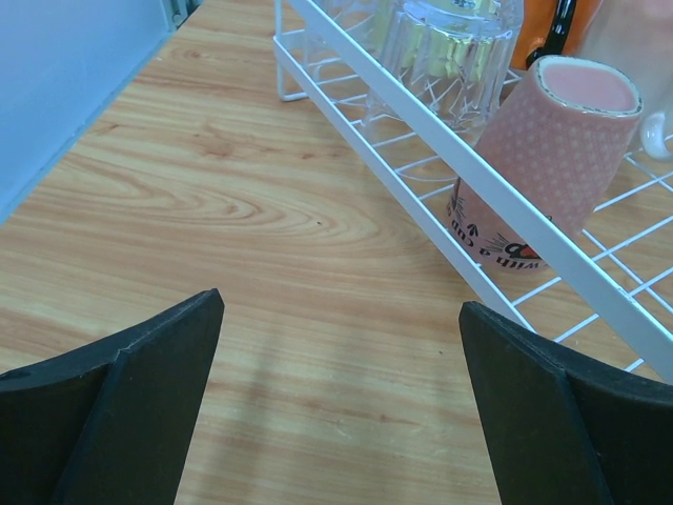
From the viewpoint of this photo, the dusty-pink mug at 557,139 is 6.3 inches away.
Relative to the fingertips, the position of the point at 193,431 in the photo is lower.
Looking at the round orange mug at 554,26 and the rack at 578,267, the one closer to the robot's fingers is the rack.
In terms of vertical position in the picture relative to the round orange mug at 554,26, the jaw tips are further down.
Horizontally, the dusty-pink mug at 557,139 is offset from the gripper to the right.
